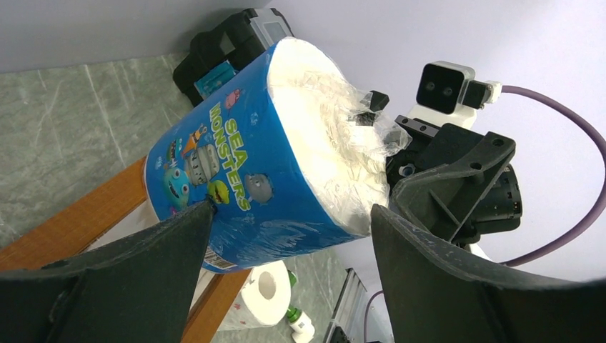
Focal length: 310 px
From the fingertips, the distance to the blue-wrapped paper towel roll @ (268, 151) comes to 3.7 centimetres.
